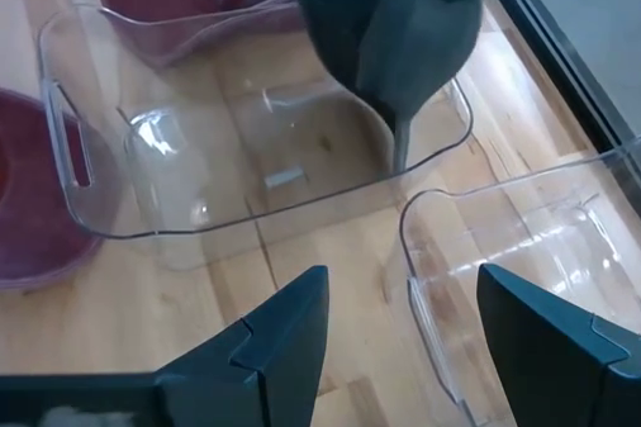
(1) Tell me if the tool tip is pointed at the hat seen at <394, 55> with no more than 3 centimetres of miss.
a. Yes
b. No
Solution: b
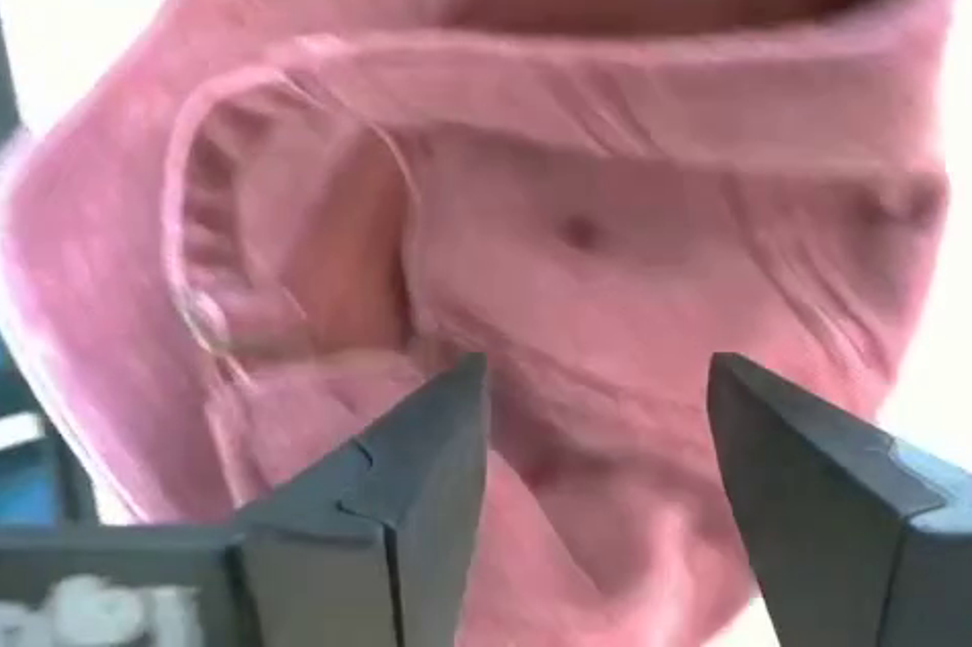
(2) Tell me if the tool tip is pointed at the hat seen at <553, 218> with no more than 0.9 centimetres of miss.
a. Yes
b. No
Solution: b
